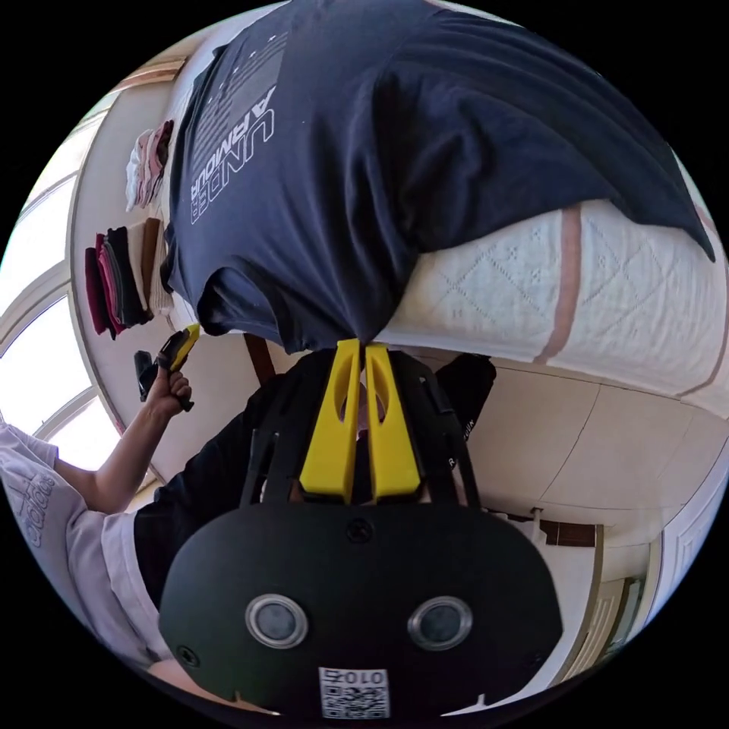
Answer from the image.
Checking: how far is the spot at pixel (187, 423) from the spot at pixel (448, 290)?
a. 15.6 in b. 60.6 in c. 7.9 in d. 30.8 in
b.
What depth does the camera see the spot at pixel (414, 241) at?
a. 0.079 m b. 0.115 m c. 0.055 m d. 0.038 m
b.
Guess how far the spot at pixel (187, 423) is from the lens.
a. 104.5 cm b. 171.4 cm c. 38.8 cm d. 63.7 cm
a.
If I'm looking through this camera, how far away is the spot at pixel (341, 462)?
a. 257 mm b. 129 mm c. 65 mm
c.
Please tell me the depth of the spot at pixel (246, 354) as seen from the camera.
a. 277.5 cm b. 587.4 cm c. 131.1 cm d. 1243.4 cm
c.
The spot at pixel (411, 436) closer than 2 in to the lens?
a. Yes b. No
b.
